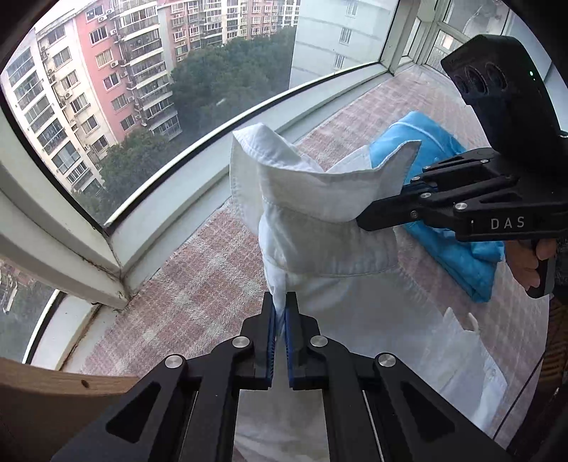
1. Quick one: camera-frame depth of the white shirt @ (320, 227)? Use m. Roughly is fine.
0.14
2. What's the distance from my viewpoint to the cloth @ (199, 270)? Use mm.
183
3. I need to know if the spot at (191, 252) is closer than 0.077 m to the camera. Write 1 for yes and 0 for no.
0
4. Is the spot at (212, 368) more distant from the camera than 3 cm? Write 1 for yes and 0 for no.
1
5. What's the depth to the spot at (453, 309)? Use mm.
186
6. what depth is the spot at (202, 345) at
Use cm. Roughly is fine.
16
